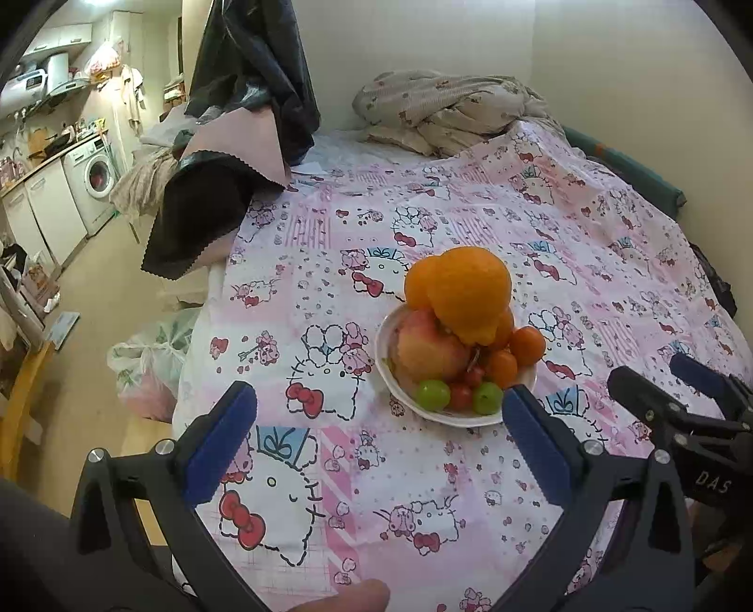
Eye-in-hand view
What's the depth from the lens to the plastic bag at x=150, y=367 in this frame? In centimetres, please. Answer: 54.1 cm from the camera.
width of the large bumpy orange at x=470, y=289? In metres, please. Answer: About 0.082 m across.
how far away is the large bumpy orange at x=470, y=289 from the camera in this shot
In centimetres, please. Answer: Estimated at 24.6 cm.
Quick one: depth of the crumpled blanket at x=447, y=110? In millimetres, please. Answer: The depth is 872 mm.
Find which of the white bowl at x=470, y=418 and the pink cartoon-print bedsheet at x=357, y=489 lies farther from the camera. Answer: The farther one is the white bowl.
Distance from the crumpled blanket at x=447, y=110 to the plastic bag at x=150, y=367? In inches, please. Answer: 48.4 in
